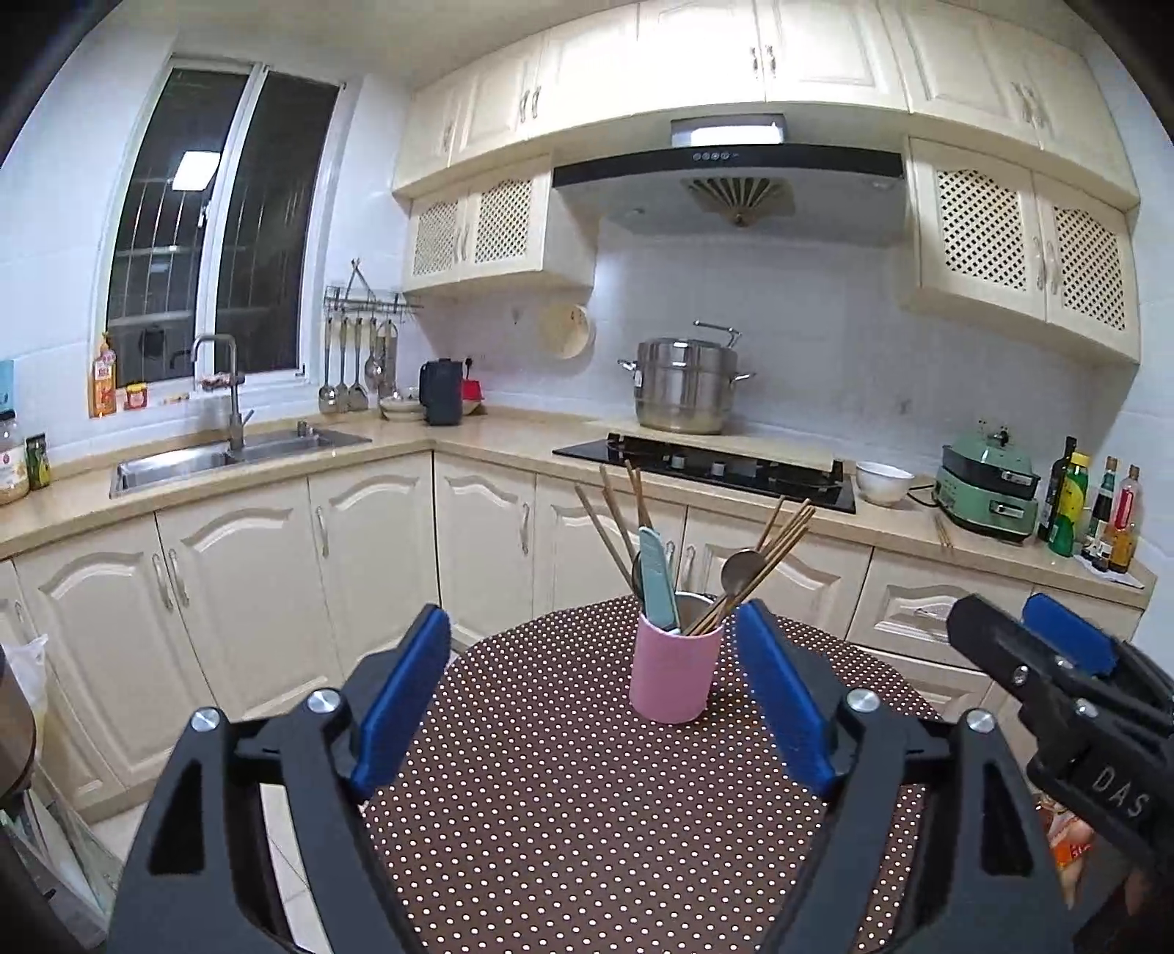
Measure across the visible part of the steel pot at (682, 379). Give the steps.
True size ≈ 28.8 cm
Edges: (634, 401), (736, 366)
Size in the image = √((736 - 634)² + (401 - 366)²) = 108 px
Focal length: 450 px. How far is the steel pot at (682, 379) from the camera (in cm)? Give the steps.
Distance from the camera = focal length · true size / size in the image = 450 · 28.8 / 108 = 120.0 cm
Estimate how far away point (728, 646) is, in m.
0.52
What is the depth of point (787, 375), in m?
1.27
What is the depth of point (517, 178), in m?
1.26
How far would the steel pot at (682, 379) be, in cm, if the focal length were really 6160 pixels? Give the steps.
Distance from the camera = focal length · true size / size in the image = 6160 · 28.8 / 108 = 1642.7 cm
